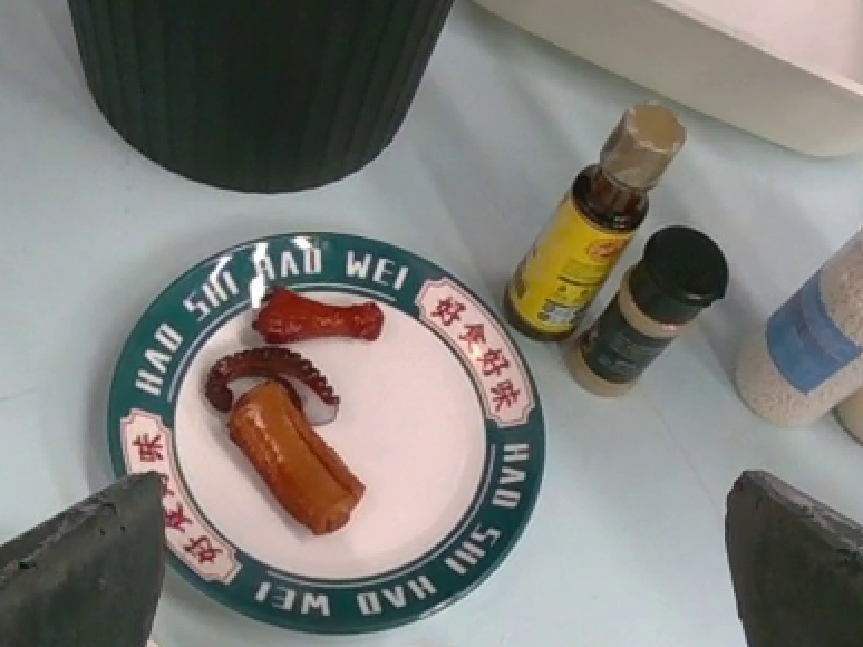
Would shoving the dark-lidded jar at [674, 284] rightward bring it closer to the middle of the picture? No
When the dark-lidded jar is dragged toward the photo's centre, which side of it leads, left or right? Left
